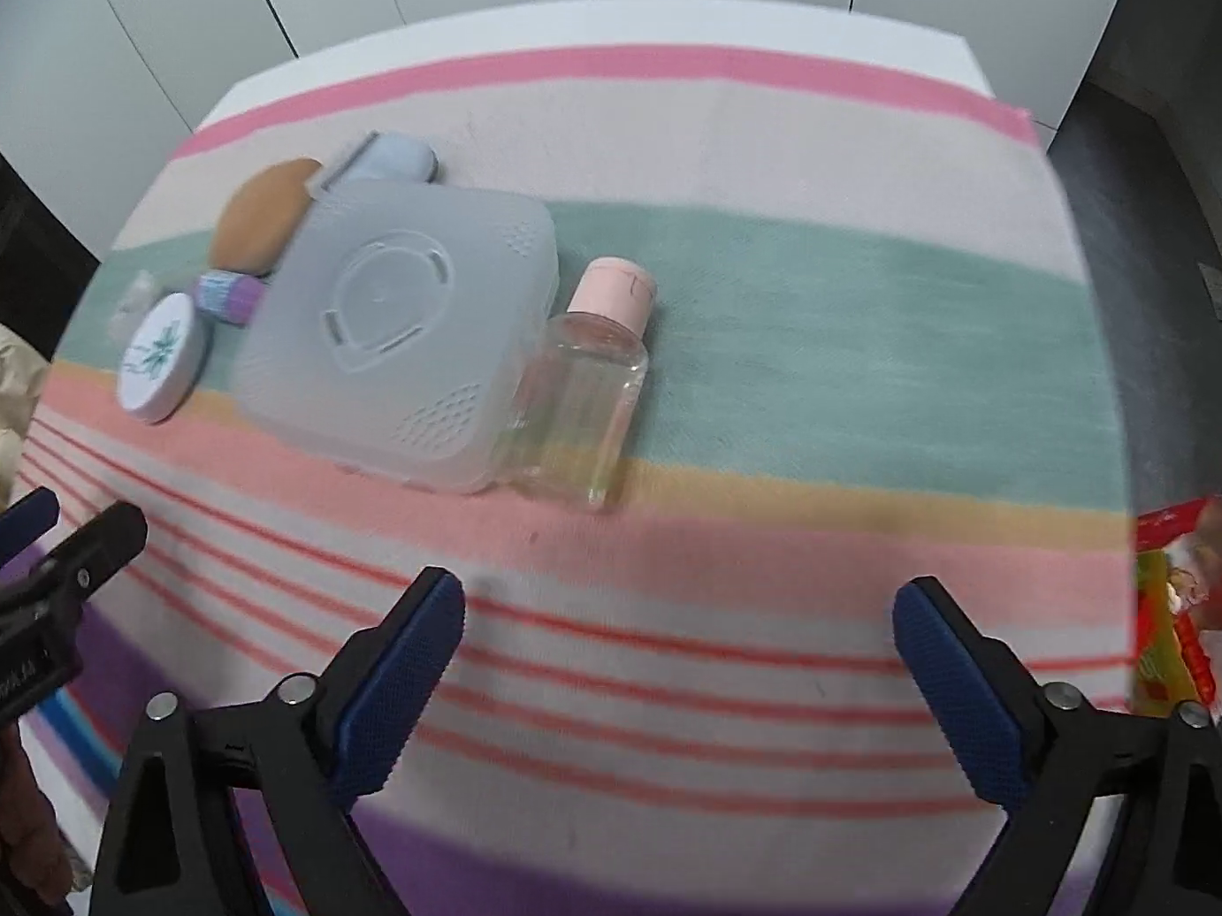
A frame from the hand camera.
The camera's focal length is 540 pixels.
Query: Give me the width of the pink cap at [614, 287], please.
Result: 19 mm
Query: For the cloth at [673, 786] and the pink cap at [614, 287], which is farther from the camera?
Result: the pink cap
